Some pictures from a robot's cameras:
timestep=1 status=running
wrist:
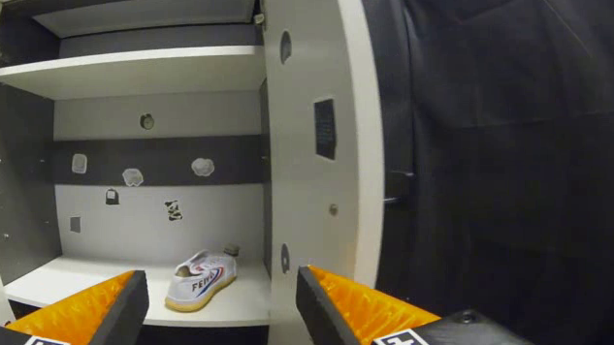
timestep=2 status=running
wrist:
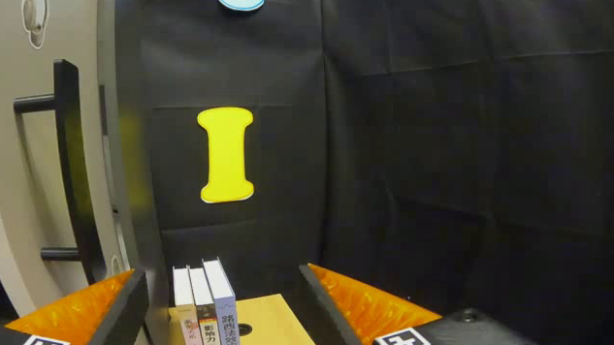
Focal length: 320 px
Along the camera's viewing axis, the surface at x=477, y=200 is 69.1 cm out.
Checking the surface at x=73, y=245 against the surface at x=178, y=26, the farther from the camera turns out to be the surface at x=178, y=26.
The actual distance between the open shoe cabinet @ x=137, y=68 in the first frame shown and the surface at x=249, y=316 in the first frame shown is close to 48.4 cm.
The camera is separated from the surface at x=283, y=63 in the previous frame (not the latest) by 31.4 cm.
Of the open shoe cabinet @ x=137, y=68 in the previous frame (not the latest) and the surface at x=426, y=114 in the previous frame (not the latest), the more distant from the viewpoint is the surface at x=426, y=114 in the previous frame (not the latest).
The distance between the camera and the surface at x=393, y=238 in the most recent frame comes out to 92.8 cm.
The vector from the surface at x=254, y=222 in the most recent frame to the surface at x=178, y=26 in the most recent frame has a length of 78.7 cm.
